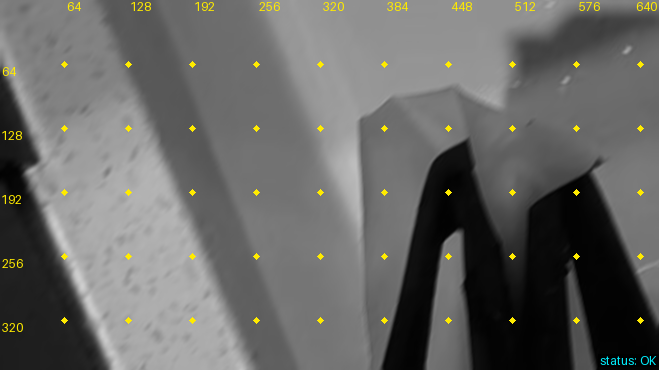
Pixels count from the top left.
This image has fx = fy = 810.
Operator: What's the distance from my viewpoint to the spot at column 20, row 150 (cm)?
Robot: around 29 cm
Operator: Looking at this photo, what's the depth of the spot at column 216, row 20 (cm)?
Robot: around 34 cm
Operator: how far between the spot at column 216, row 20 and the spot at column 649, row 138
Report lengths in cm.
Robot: around 20 cm
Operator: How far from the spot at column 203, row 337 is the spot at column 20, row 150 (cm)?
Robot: around 9 cm
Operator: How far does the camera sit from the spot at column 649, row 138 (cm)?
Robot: around 36 cm
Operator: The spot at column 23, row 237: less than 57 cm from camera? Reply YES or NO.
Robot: YES
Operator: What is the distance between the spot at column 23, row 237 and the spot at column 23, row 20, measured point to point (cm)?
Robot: around 8 cm
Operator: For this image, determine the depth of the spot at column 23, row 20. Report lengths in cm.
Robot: around 30 cm
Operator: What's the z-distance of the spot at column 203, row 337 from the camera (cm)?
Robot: around 28 cm
